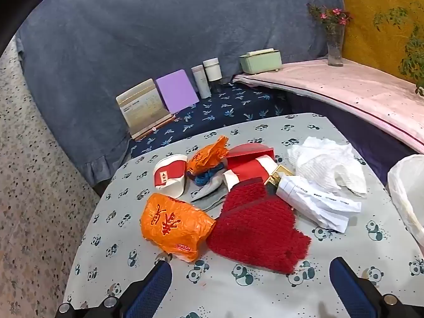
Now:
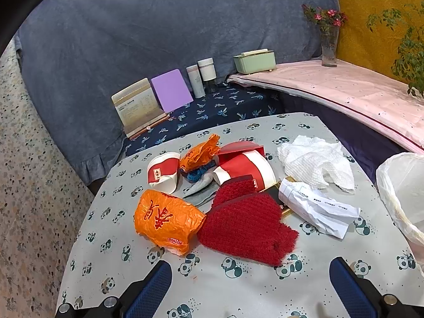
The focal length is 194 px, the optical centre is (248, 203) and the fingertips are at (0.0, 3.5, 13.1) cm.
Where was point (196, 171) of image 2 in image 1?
[204, 174]
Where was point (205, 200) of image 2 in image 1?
[214, 204]
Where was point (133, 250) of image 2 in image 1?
[140, 255]
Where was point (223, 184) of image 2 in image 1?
[233, 188]
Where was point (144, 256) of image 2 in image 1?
[151, 261]
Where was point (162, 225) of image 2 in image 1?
[170, 231]
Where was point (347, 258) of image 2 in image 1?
[360, 264]
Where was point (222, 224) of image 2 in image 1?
[232, 231]
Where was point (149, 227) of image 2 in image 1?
[156, 232]
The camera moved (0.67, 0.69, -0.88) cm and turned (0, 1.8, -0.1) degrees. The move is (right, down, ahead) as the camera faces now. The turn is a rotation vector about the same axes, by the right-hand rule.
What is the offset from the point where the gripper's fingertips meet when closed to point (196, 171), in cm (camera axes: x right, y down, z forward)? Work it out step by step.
Match in image 1: (204, 174)
Lens distortion: small
Corrected for the turn = (204, 174) rotated by (0, -1.8, 0.1) degrees = (198, 174)
Disparity in y = 174 - 171 = 3 px, too small to triangulate
Estimated depth ≈ 36.0 cm
Right of the camera ≈ -10.0 cm
Down from the camera ≈ -6.0 cm
From the fingertips = (right, down, depth) - fingertips = (-10.0, -6.0, 36.0) - (0.0, 3.5, 13.1) = (-10.0, -9.5, 22.9) cm
Between the fingers? no
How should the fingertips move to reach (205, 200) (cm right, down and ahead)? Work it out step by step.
Match in image 1: (214, 204)
Lens distortion: small
Corrected for the turn = (214, 204) rotated by (0, -1.8, 0.1) degrees = (208, 204)
Disparity in y = 204 - 200 = 4 px, too small to triangulate
Estimated depth ≈ 32.2 cm
Right of the camera ≈ -7.4 cm
Down from the camera ≈ -0.4 cm
From the fingertips = (right, down, depth) - fingertips = (-7.4, -0.4, 32.2) - (0.0, 3.5, 13.1) = (-7.4, -3.9, 19.1) cm
Between the fingers? no
